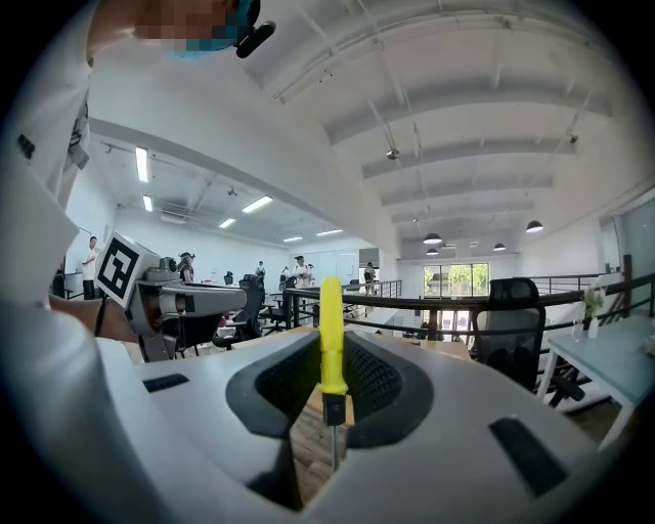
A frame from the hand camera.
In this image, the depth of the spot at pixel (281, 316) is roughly 8 ft.
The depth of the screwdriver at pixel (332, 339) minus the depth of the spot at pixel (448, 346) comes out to -2 ft.
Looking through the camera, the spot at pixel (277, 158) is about 6 ft away.
